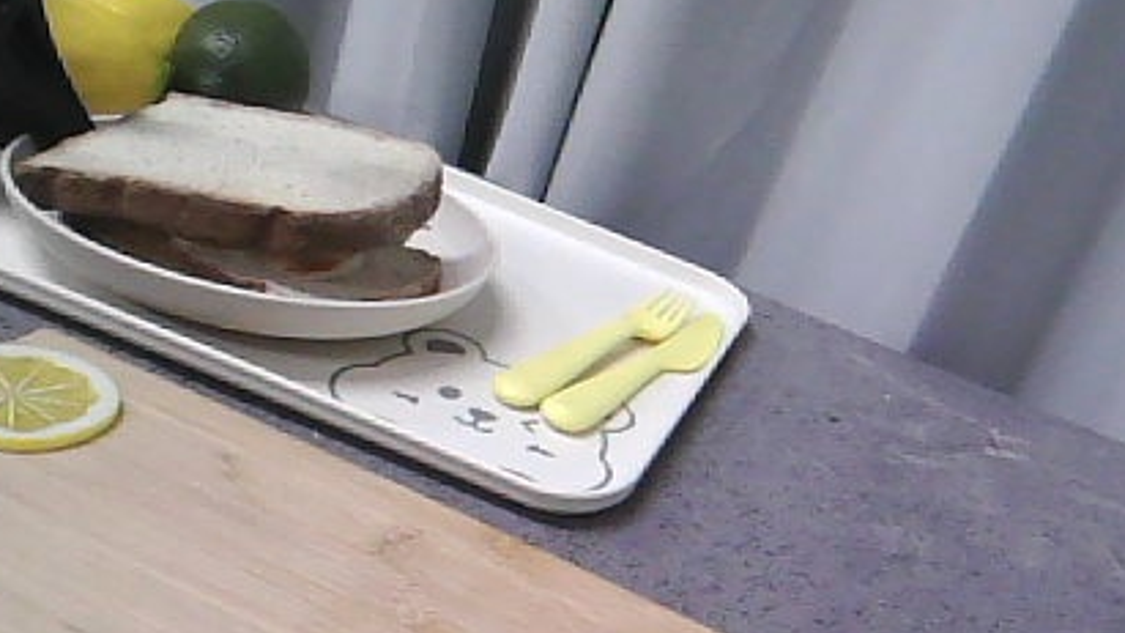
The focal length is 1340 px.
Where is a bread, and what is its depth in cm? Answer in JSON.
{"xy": [294, 187], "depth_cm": 52.6}
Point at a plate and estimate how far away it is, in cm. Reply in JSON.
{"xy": [458, 239], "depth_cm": 62.3}
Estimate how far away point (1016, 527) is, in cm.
59.3
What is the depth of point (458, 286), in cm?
57.8
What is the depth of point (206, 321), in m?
0.500
